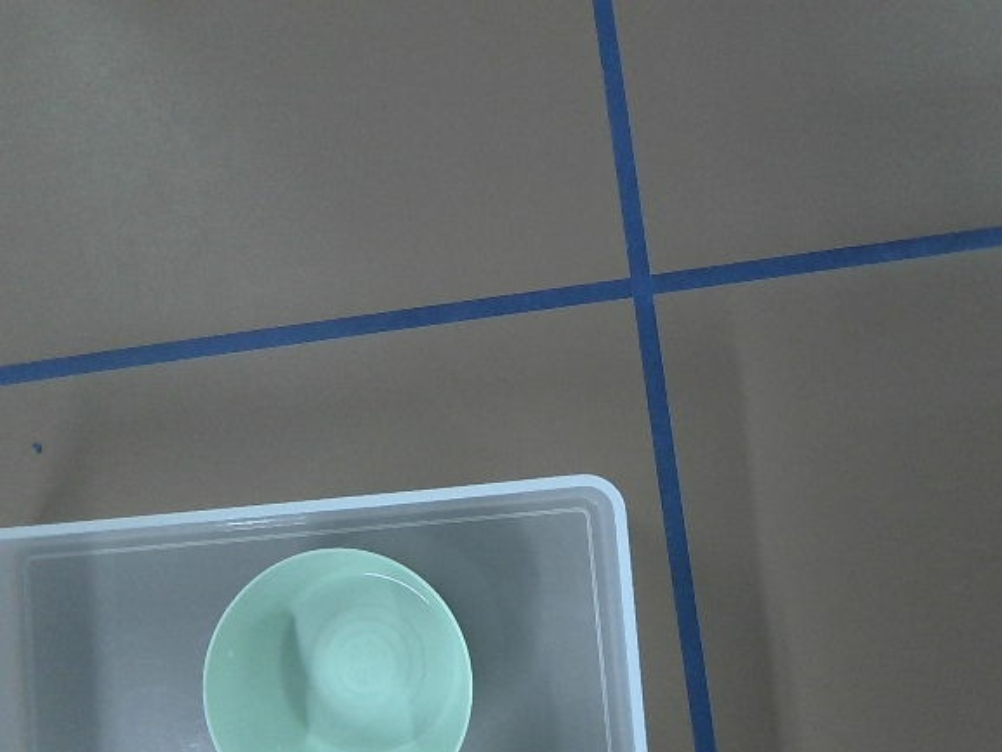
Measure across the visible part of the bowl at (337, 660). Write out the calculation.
Physical span ≈ 12.1 cm
Edge pixels: (204, 688), (471, 688)
Span in the image = 471 - 204 = 267 px
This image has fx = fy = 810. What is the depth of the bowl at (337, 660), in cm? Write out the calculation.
Distance = focal length · physical span / span in the image = 810 · 12.1 / 267 = 36.7 cm
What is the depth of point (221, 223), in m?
0.414
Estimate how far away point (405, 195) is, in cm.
41.0
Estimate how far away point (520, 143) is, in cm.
40.8
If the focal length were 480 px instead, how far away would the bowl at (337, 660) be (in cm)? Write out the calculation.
Distance = focal length · physical span / span in the image = 480 · 12.1 / 267 = 21.8 cm
